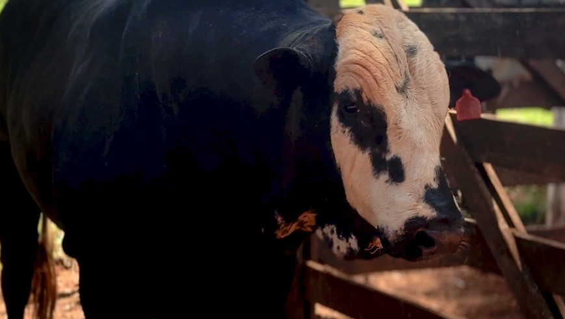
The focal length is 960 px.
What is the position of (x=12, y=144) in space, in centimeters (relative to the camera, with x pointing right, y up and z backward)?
(-108, 6, -382)

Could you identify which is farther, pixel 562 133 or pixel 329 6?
pixel 329 6

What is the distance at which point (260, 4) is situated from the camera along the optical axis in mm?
3009

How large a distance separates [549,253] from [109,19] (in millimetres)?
1860

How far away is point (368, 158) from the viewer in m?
2.51

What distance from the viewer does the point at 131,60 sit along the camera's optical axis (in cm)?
305

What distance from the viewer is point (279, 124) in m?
2.73

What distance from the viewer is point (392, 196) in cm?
247

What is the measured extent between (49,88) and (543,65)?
234 centimetres

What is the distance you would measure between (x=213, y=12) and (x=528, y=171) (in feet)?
5.07

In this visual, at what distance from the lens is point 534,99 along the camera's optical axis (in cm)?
515

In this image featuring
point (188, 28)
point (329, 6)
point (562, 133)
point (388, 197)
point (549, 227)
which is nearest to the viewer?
point (388, 197)

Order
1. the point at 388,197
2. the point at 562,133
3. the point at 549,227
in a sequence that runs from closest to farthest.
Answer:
1. the point at 388,197
2. the point at 562,133
3. the point at 549,227

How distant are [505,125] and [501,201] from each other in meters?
0.31

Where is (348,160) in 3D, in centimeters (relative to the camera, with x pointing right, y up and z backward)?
(17, 0, -256)

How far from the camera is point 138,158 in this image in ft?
9.68

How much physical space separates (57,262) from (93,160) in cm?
277

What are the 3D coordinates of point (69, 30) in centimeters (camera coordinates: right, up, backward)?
(-83, 50, -370)

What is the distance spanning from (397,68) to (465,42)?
4.54 ft

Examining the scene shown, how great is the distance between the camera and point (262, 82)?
8.52 feet

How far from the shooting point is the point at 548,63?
4546 millimetres

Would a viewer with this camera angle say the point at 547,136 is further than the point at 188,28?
Yes

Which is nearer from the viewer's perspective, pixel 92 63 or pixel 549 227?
pixel 92 63
